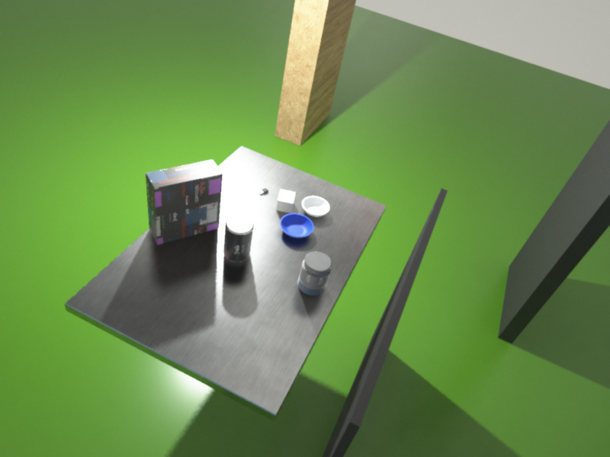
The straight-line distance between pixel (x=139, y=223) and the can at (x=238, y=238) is 1.20m.
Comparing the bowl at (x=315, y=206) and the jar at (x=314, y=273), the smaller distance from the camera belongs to the jar.
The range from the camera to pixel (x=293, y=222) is 1.42m.
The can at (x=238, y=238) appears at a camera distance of 1.21m.
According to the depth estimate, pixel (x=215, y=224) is 1.34m from the camera.
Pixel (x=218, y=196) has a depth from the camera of 1.27m.
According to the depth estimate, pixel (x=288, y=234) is 1.36m from the camera.
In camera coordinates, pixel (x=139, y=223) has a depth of 2.25m.
